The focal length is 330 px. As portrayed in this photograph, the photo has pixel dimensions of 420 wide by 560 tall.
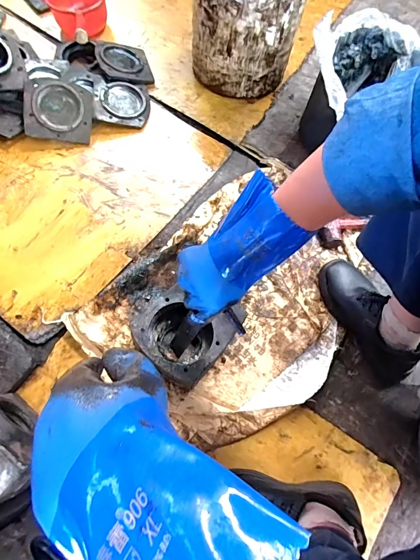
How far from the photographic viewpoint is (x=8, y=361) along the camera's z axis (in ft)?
2.081

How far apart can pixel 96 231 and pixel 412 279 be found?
2.117 ft

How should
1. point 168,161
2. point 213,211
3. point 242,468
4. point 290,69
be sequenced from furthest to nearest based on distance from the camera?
point 290,69, point 168,161, point 213,211, point 242,468

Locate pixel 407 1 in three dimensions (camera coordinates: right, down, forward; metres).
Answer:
(0.644, -0.909, 1.088)

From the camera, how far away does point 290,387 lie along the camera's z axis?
2.103 feet

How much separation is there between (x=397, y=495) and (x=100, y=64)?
121.1 cm

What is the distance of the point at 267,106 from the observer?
0.919 m

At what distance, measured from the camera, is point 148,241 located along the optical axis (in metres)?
0.774

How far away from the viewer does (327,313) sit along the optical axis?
713 mm

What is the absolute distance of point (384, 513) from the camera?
582 millimetres

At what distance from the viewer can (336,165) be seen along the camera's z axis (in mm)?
291

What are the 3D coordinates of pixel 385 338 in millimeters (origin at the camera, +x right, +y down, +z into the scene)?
(324, 109, 615)

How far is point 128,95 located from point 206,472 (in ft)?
3.196

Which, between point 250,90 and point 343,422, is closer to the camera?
point 343,422

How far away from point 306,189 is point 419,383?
0.560 m

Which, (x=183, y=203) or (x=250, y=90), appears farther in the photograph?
(x=250, y=90)

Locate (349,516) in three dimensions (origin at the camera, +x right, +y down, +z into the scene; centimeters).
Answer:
(20.8, 35.4, 49.7)

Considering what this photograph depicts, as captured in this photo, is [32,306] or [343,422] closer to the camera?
[343,422]

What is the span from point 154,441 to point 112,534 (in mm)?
42

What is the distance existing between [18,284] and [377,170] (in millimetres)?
723

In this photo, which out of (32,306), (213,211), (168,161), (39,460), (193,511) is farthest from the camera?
(168,161)

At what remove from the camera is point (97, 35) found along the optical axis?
1022 millimetres

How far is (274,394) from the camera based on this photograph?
0.630 m
